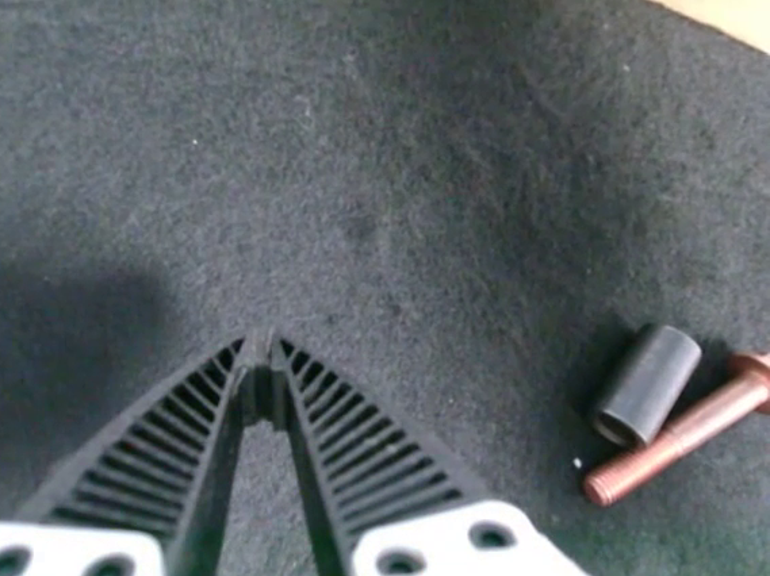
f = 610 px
length (the empty sleeve) (cm) ... 3.6
Distance (the black table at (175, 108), the bare bolt at (675, 430)) (cm) ... 15.8
distance from camera to the empty sleeve (cm) ... 16.2
depth reading for the bare bolt (cm) ... 16.8
